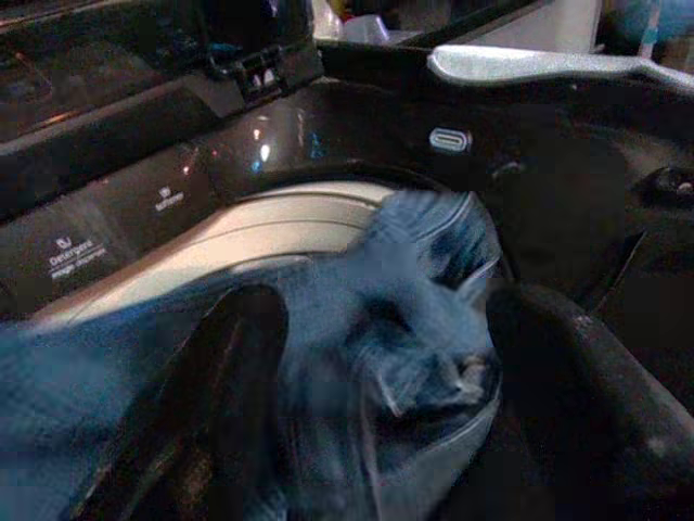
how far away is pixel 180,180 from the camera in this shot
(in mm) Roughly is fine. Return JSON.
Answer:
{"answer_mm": 394}
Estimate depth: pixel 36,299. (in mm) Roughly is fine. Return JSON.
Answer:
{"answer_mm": 344}
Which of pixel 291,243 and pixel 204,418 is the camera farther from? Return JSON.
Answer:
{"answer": "pixel 291,243"}
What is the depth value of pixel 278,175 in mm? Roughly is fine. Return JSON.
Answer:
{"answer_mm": 466}
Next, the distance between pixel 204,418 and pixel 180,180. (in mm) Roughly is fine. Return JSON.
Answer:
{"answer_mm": 370}
